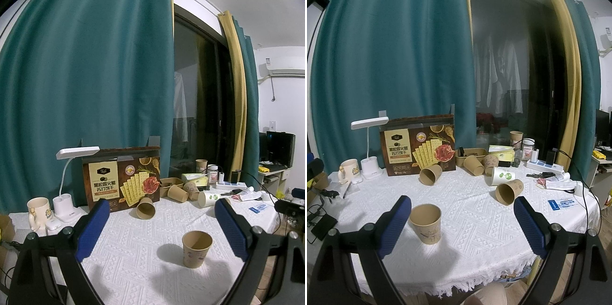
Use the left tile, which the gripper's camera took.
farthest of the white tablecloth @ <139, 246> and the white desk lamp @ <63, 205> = The white desk lamp.
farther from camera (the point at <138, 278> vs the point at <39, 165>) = The point at <39, 165>.
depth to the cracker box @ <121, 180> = 55.3 centimeters.
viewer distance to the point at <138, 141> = 72.1 centimeters.
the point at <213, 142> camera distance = 133.2 centimeters.
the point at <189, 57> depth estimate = 132.4 centimeters.
